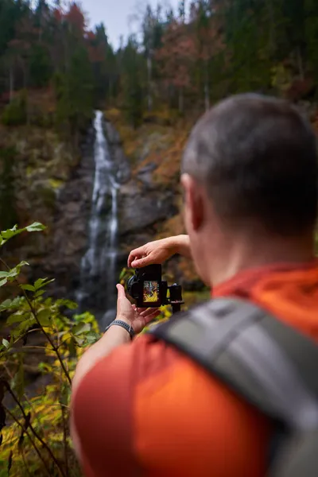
Report the depth value at the wristwatch at (123, 326). I need it in cm. Leave out the unit.
117.1
In terms of depth, which comes first from the camera: the point at (239, 223) or the camera at (153, 288)?
point at (239, 223)
Give me the range from the camera to the point at (149, 306). I need it in cm. Leave out the unit.
134.5
Let me know the depth of the point at (216, 191). I need it in cm. Leave out the unit.
92.9
